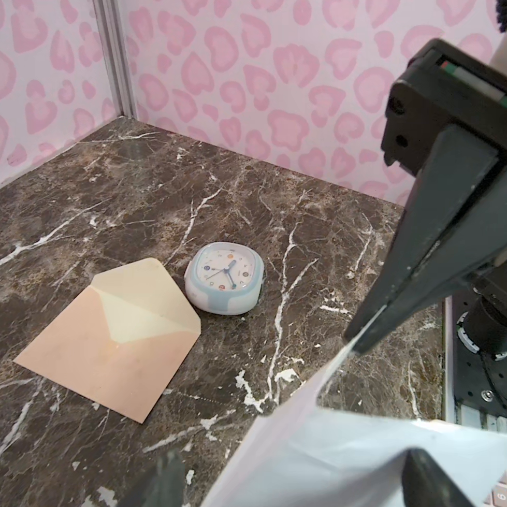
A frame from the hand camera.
> If a depth image from this camera shows near things brighter, would the envelope appear darker than the letter?
Yes
> If the next step is grabbing the envelope, which way, left or right in the camera image, should the gripper head?
Left
> Which side of the letter, right or left as the camera sees it, would you poke so that it slides farther from the envelope?
Left
> Dragging both straight at the camera, does the envelope reach it after the letter?
Yes
> To put the letter at the image centre by turning the camera, should the camera turn right or left?
Right
